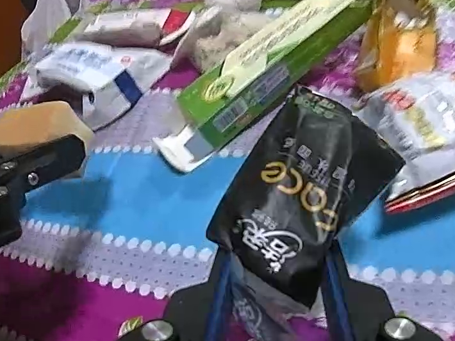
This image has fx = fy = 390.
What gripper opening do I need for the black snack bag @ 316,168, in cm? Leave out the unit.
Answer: 3.8
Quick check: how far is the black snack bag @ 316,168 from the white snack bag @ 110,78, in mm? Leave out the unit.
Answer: 204
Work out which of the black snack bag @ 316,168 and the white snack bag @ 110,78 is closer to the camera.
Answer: black snack bag
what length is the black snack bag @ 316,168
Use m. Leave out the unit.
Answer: 0.059
